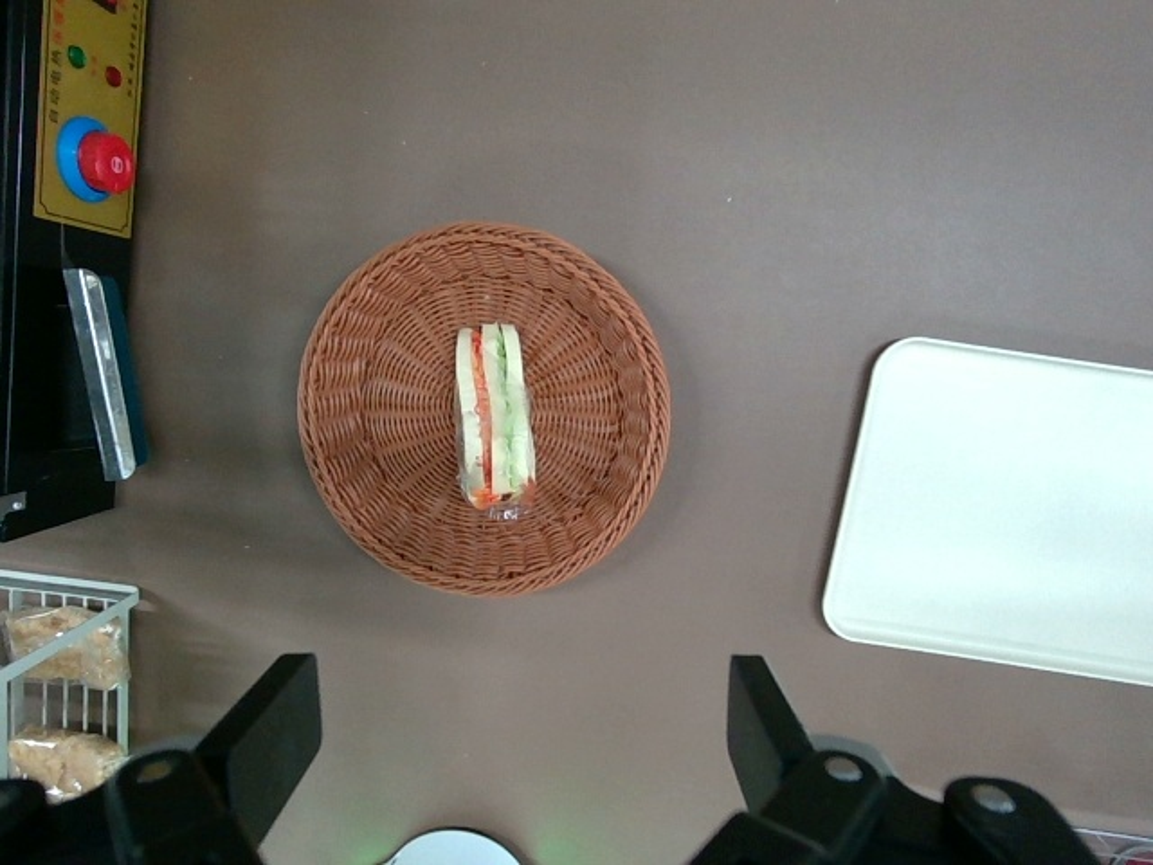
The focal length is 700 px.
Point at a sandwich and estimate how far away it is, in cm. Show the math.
Position in the image: (498, 458)
Edge pixels: (457, 423), (529, 418)
Size in the image = √((529 − 457)² + (423 − 418)²) = 72 px
Physical size ≈ 5.2 cm
Depth = focal length × physical size ÷ size in the image = 700 × 5.2 ÷ 72 = 50.6 cm
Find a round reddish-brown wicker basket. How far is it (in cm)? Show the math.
Position in the image: (379, 373)
Edge pixels: (299, 409), (669, 409)
Size in the image = 669 − 299 = 370 px
Physical size ≈ 28.9 cm
Depth = focal length × physical size ÷ size in the image = 700 × 28.9 ÷ 370 = 54.7 cm
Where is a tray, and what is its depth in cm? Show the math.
Position in the image: (995, 536)
Edge pixels: (985, 657), (1029, 356)
Size in the image = √((1029 − 985)² + (657 − 356)²) = 304 px
Physical size ≈ 26.3 cm
Depth = focal length × physical size ÷ size in the image = 700 × 26.3 ÷ 304 = 60.6 cm
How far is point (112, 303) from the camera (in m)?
0.522
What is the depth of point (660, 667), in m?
0.629
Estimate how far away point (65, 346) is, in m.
0.512
